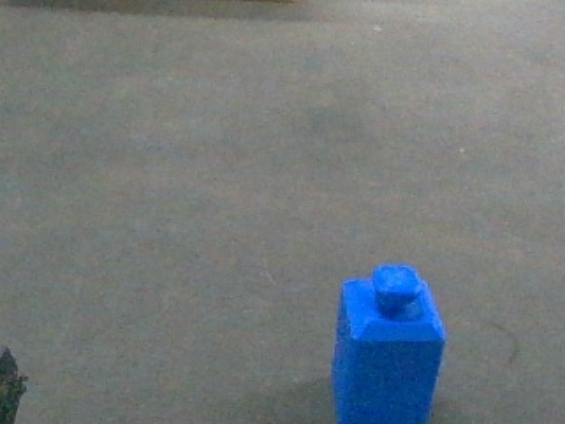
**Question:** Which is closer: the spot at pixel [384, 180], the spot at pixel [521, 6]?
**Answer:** spot at pixel [384, 180]

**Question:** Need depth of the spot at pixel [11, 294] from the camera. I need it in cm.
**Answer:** 45.8

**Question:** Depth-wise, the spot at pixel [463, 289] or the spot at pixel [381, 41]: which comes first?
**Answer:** spot at pixel [463, 289]

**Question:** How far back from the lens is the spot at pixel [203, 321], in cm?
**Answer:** 44.4

